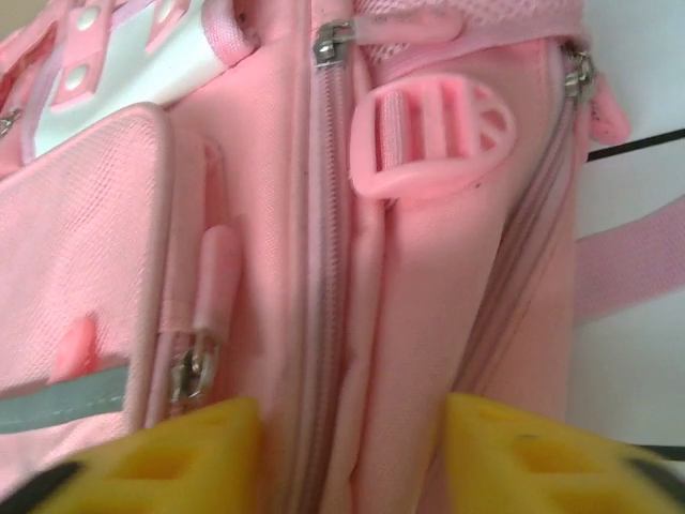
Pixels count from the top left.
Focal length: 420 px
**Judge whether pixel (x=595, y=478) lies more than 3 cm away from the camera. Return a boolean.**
true

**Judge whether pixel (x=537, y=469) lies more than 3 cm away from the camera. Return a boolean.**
true

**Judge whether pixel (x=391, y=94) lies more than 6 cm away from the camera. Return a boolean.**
true

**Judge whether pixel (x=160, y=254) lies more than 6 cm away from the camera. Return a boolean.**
true

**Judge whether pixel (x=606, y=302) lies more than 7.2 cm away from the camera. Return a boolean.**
true

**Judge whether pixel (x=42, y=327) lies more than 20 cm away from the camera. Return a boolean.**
false

